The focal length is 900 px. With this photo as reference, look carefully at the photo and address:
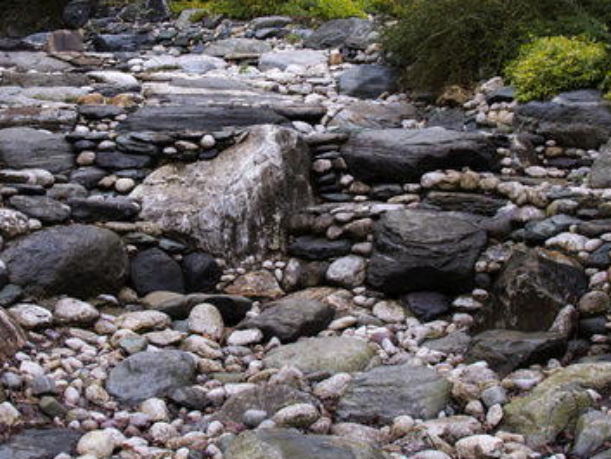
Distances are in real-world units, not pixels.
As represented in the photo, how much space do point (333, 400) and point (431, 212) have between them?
1.91 meters

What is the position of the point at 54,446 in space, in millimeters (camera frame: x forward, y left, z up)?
(3872, 1065, -908)

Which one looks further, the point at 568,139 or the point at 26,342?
the point at 568,139

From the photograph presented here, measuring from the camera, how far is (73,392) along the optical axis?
174 inches

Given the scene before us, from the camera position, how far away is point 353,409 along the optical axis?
175 inches

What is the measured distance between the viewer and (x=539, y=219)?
19.2 feet

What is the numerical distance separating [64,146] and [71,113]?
60cm

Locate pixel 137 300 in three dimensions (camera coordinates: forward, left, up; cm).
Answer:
(569, 106, -44)

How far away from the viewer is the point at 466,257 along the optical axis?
5755mm

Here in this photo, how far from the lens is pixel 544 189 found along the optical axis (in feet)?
19.9

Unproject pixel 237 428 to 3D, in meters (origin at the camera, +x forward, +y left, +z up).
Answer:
(4.19, 0.31, -0.89)

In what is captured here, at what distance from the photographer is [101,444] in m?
3.86

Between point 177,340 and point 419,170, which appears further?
point 419,170

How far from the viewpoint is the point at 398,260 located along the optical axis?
5827 mm

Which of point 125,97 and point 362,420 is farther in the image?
point 125,97

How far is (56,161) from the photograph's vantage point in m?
6.43

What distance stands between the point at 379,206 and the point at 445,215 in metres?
0.50

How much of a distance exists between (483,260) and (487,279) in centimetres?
12

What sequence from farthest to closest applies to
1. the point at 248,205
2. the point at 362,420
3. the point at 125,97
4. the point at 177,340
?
1. the point at 125,97
2. the point at 248,205
3. the point at 177,340
4. the point at 362,420

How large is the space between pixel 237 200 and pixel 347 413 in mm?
2151

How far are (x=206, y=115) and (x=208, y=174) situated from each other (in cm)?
75

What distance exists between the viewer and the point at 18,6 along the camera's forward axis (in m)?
14.4

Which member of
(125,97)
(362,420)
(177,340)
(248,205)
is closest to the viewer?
(362,420)
